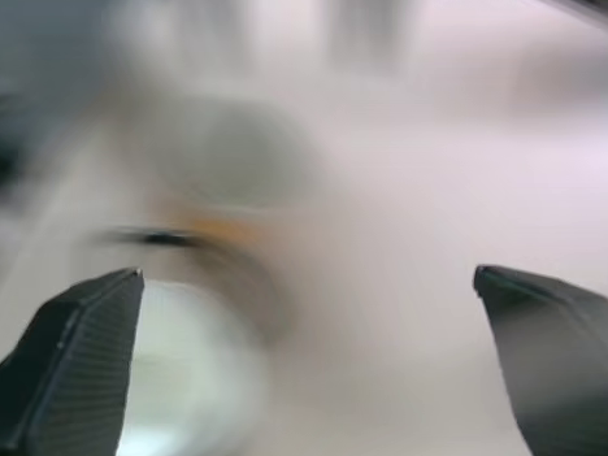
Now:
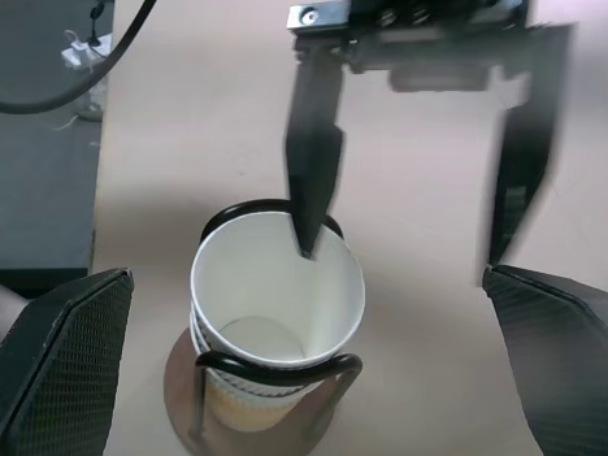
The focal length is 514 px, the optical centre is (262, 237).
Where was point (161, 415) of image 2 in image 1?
hidden
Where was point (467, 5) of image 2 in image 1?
moved
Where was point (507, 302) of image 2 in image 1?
on the gripper
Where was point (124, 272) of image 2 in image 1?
on the gripper
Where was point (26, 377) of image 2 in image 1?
on the gripper
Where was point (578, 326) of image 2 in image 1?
on the gripper
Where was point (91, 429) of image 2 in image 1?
on the gripper
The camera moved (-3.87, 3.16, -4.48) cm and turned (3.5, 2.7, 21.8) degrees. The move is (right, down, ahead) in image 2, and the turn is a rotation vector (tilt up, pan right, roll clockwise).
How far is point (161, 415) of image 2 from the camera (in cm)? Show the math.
In image 1: hidden, so can't triangulate
Estimated depth ≈ 29.4 cm
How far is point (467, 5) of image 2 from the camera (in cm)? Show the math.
In image 1: it moved, so can't triangulate
Estimated depth ≈ 15.4 cm
